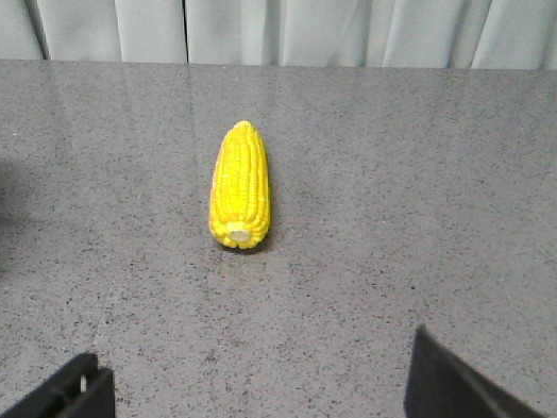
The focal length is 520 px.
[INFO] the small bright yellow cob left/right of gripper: left
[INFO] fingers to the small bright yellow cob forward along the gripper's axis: 32.7 cm
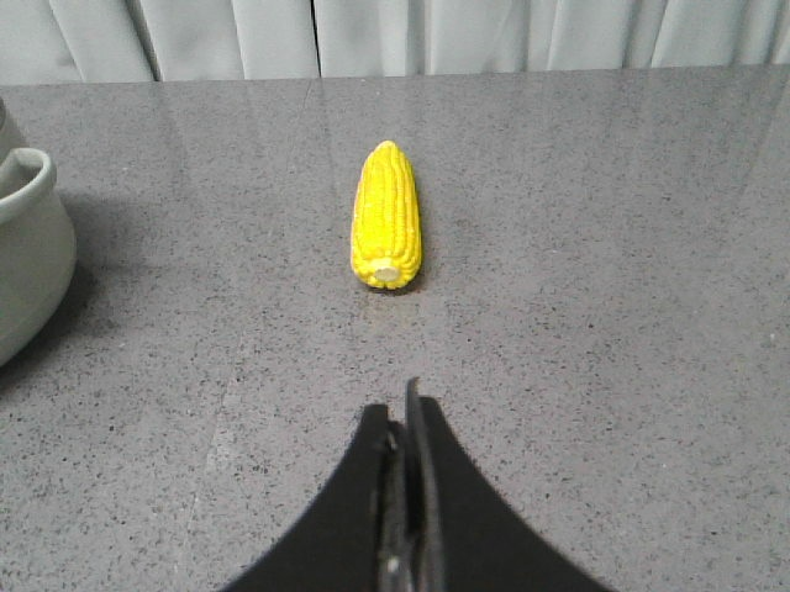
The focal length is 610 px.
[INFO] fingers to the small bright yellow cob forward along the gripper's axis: 32.1 cm
